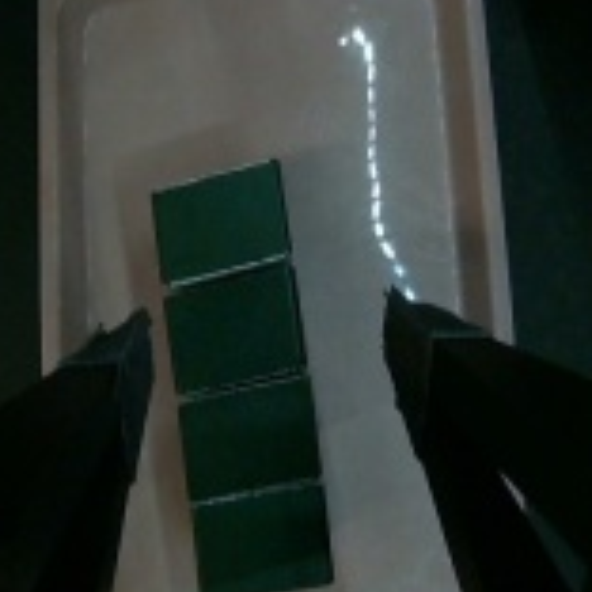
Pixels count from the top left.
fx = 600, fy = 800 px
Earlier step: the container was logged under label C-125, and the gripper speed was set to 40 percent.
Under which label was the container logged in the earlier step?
The container was logged under label C-125.

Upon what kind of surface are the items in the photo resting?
The items are resting inside a pale, shallow tray with raised edges.

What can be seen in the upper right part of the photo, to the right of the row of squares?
A curving line of bright white spots

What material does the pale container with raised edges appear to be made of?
It appears to be made of smooth plastic.

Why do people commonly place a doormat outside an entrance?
A doormat allows people to wipe dirt and moisture from their shoes before they enter.

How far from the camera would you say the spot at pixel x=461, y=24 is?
approx. 21.5 centimeters

